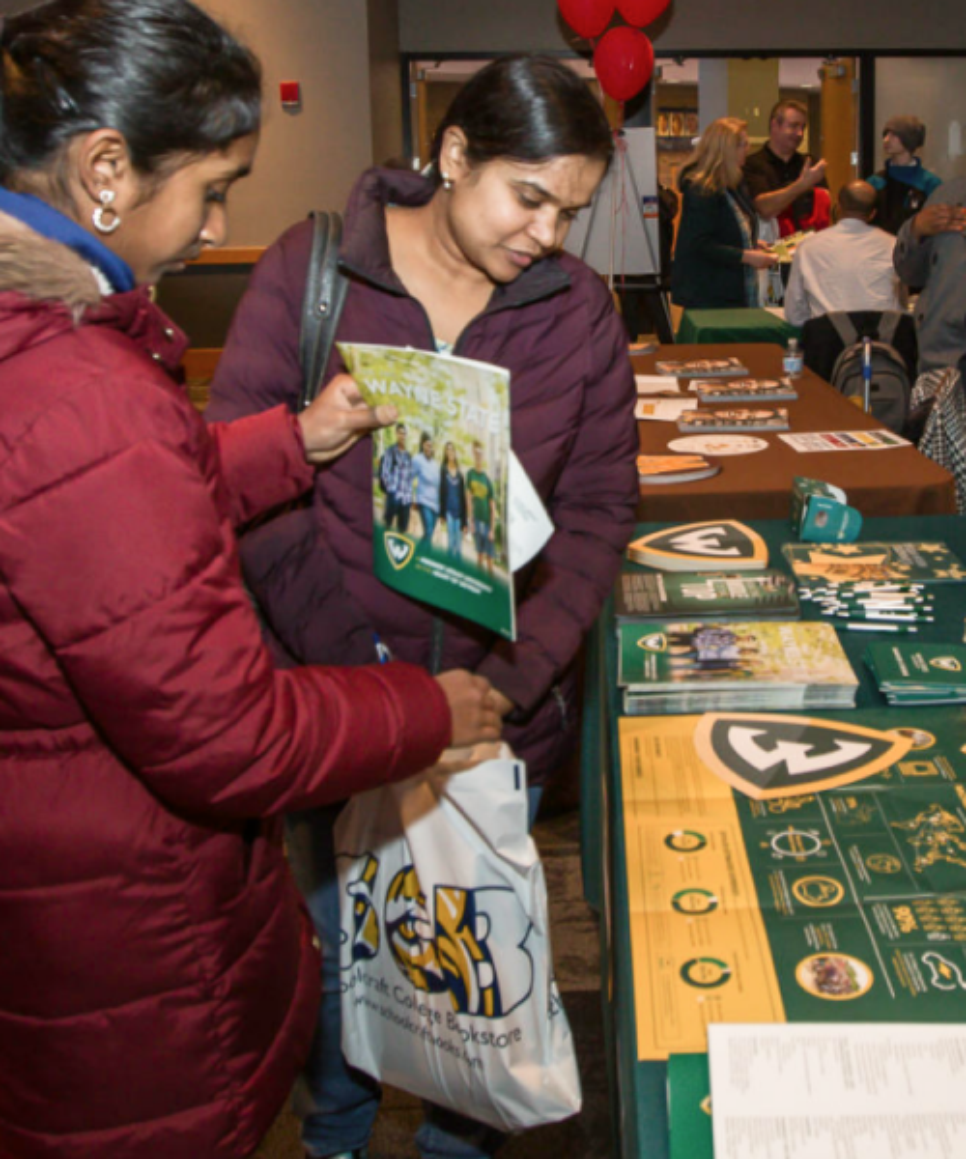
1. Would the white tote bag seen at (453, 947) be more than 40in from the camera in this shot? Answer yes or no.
yes
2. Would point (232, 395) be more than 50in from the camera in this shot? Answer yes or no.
yes
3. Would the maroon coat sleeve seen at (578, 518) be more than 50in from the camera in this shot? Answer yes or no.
yes
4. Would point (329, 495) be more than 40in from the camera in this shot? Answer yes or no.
yes
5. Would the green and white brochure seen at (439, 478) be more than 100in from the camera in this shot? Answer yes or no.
no
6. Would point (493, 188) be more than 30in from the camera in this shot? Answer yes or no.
yes
